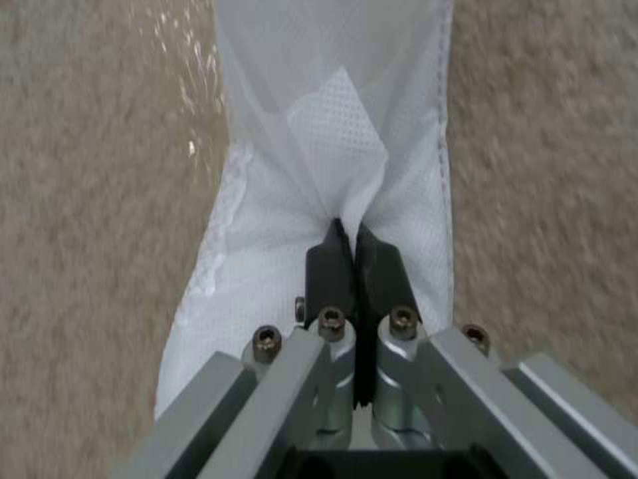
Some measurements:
Q1. Say the depth of the point near (x=319, y=220). Roughly is fine.
A1. approx. 5 inches

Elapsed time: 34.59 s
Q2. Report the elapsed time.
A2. 34.59 s

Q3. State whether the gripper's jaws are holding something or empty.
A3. The jaws are pinching a piece of white fabric-like material.

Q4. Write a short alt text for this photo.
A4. Gripper pinching white fabric-like item over carpet

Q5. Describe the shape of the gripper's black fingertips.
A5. Narrow and tapered toward the tips

